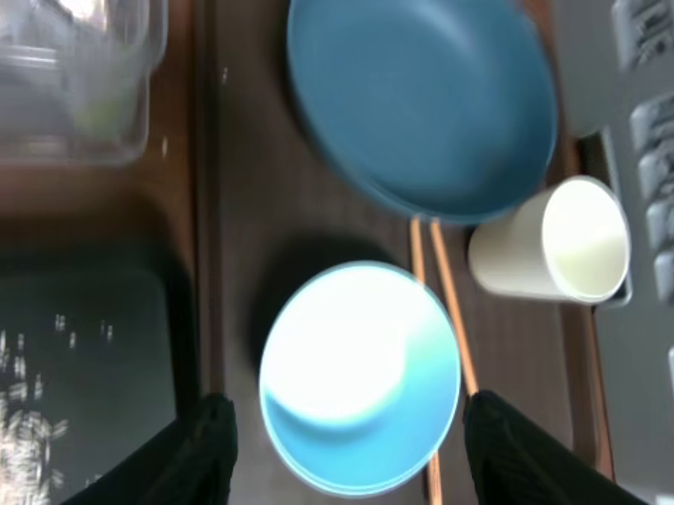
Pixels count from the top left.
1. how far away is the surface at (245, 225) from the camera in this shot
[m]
0.276 m
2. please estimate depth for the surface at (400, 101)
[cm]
33.1 cm
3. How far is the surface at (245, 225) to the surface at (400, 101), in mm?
149 mm
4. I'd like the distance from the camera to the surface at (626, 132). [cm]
35.9 cm
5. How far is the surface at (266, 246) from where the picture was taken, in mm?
280 mm
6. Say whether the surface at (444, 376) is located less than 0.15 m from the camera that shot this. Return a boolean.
false
